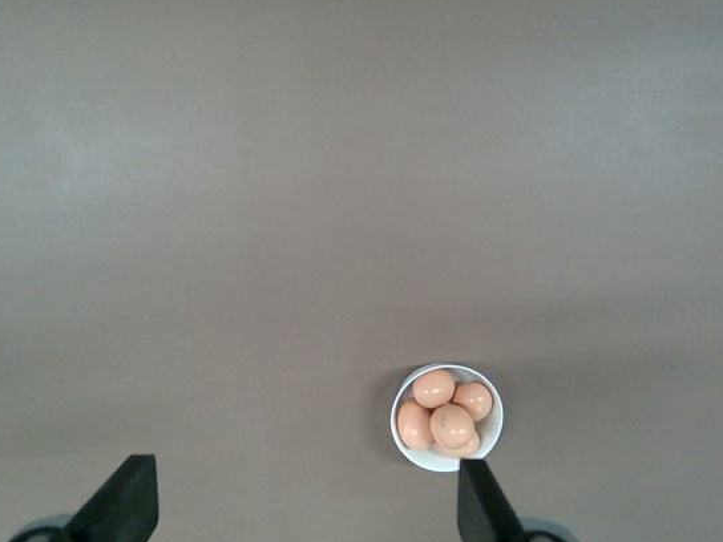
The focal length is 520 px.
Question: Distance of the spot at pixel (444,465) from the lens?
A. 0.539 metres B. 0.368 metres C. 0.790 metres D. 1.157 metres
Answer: A

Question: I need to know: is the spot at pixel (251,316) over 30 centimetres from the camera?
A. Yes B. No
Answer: A

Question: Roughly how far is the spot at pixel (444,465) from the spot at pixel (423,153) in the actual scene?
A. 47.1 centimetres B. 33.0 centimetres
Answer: B

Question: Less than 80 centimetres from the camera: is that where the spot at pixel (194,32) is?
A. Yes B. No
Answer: A

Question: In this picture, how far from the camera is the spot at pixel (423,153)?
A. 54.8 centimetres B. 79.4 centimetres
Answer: A

